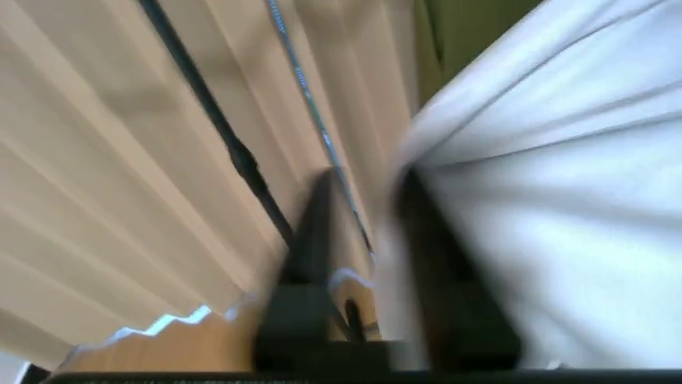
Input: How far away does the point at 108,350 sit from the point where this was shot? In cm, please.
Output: 135.7 centimeters
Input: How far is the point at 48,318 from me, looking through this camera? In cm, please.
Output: 119.7 centimeters
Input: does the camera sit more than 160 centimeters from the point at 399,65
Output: no
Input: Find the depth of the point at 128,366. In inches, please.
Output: 50.7 inches
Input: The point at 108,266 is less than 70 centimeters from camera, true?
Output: no
